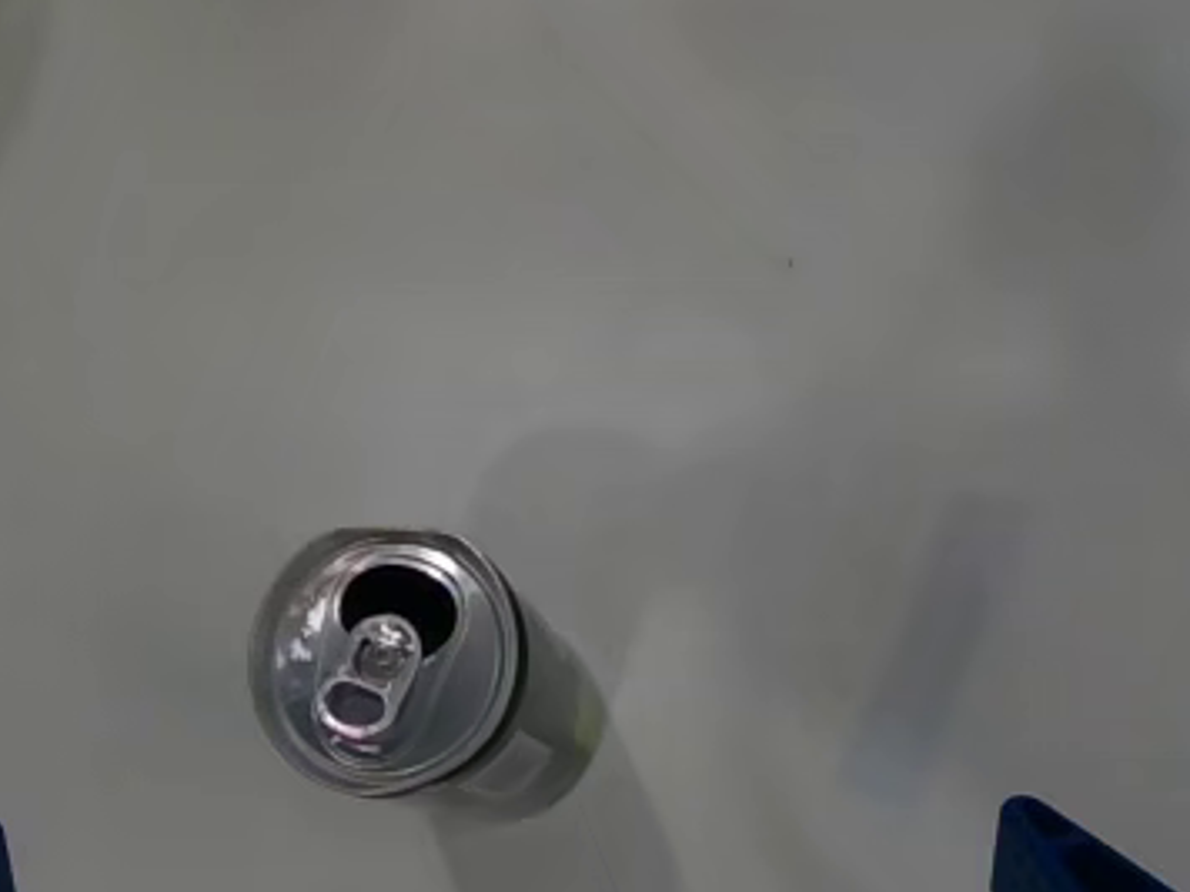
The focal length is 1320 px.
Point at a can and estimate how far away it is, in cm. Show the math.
Location: (436, 666)
Edge pixels: (410, 794), (450, 536)
Size in the image = √((450 − 410)² + (794 − 536)²) = 261 px
Real size ≈ 4.9 cm
Distance from the camera = focal length × real size ÷ size in the image = 1320 × 4.9 ÷ 261 = 24.8 cm
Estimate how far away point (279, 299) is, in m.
0.396
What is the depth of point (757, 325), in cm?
36.2
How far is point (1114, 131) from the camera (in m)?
0.358
